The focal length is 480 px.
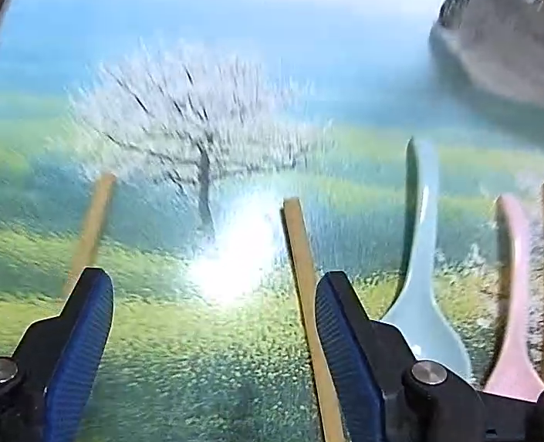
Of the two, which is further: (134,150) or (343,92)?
(343,92)

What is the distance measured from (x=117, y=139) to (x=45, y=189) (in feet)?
0.143

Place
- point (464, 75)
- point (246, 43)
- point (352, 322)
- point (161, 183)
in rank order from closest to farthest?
point (352, 322) → point (161, 183) → point (246, 43) → point (464, 75)

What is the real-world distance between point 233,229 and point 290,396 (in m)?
0.080

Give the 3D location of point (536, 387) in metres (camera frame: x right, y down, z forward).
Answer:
(0.134, 0.087, 0.204)

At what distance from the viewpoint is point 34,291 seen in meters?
0.189

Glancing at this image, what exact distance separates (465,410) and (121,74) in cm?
22.9

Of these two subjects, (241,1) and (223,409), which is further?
(241,1)

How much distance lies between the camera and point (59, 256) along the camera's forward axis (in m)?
0.197

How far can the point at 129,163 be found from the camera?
220 mm

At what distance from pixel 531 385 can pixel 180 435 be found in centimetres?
16.7

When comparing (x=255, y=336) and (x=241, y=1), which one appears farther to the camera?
(x=241, y=1)

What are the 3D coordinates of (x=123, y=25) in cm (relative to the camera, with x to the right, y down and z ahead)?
(-8.5, -11.2, 24.9)

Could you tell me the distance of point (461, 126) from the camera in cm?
26.9

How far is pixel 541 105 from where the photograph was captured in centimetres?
26.3

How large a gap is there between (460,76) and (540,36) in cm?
6.8

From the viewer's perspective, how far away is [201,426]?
185 mm

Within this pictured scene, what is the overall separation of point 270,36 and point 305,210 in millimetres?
110

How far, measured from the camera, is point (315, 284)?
0.216 metres

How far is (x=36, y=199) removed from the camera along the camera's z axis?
0.667 ft

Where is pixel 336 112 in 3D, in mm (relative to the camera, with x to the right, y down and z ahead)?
(36, -59, 254)

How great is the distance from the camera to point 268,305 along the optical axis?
20.9cm

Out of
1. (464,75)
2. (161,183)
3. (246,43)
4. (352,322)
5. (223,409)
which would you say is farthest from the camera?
(464,75)
